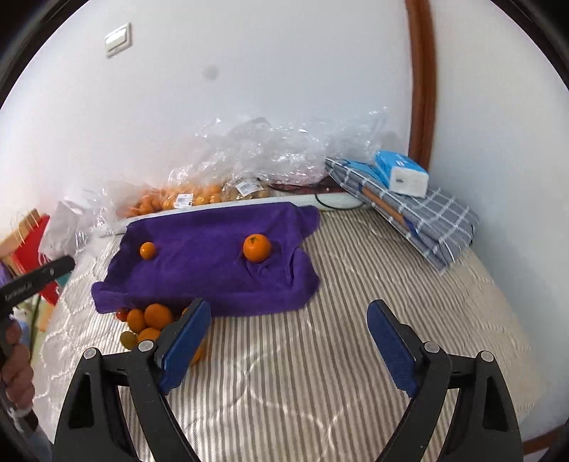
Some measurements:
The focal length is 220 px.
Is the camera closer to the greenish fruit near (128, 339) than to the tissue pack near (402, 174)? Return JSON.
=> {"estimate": true}
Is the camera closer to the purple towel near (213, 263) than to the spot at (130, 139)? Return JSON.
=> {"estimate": true}
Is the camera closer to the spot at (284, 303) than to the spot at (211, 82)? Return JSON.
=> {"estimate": true}
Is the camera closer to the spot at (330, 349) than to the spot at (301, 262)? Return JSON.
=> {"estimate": true}
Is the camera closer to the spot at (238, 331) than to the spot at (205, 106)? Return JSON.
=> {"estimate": true}
